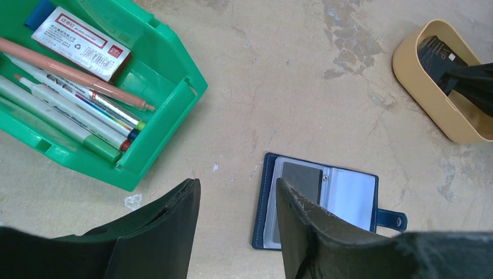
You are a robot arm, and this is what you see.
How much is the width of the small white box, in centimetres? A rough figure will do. 4
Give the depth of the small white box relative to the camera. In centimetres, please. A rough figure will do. 22
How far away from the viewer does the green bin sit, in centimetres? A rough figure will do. 22
